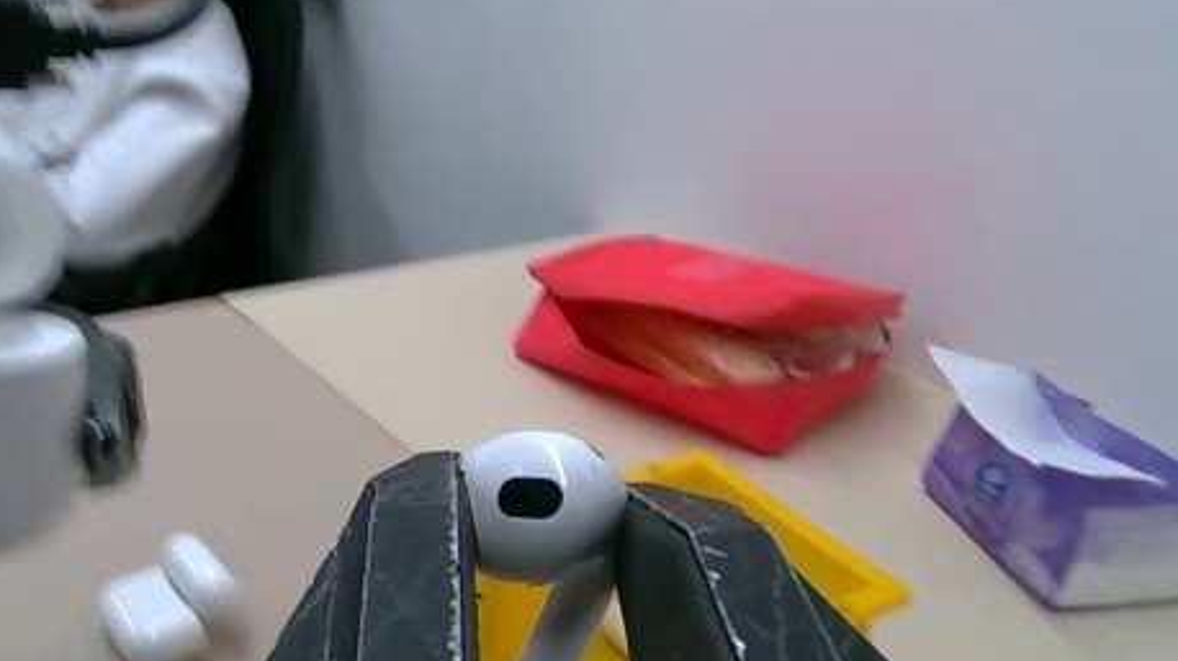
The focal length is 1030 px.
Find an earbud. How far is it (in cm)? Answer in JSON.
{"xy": [546, 497], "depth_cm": 9.7}
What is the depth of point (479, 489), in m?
0.095
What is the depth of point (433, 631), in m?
0.067
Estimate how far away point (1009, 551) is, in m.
0.545
